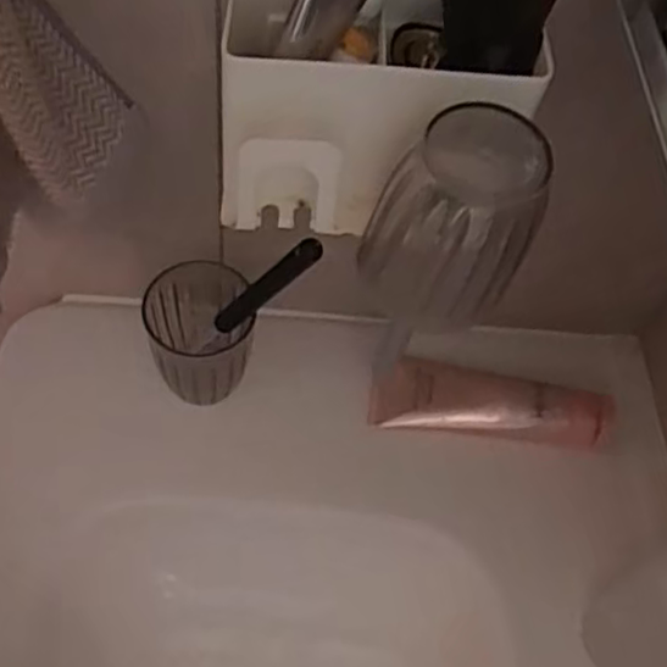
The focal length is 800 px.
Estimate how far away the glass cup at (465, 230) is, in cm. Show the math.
Endpoints: (517, 113), (401, 327)
Physical size ≈ 10.8 cm
Size in the image = √((517 - 401)² + (327 - 113)²) = 243 px
Distance = focal length · physical size / size in the image = 800 · 10.8 / 243 = 35.6 cm
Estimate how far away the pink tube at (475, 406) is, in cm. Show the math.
Endpoints: (370, 389), (611, 413)
Physical size ≈ 16.8 cm
Size in the image = √((611 - 370)² + (413 - 389)²) = 242 px
Distance = focal length · physical size / size in the image = 800 · 16.8 / 242 = 55.5 cm
